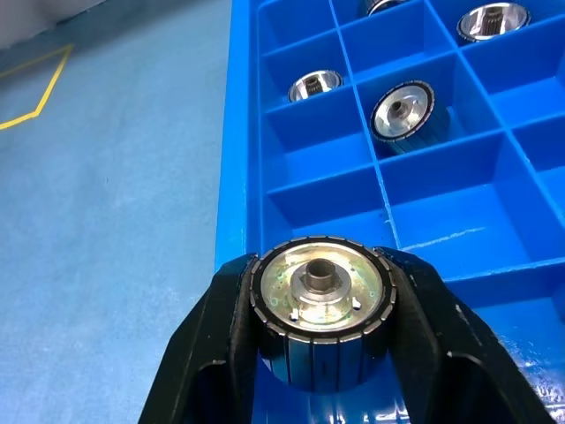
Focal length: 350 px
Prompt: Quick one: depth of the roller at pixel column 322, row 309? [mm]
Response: 83

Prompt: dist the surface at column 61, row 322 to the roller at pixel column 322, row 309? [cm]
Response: 24.0

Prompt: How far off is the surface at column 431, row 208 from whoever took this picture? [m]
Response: 0.171

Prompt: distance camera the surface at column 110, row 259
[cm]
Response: 26.3

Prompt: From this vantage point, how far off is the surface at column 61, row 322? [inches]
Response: 9.7

